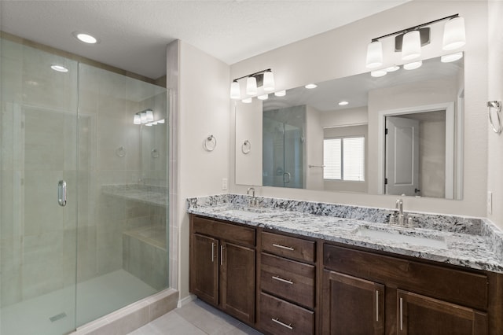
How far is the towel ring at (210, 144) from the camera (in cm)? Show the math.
Edges: (209, 134), (209, 152)
Physical size ≈ 18.3 cm
Apparent size = 152 - 134 = 18 px
Focal length ≈ 240 px
Depth = focal length * physical size / apparent size = 240 * 18.3 / 18 = 244.0 cm
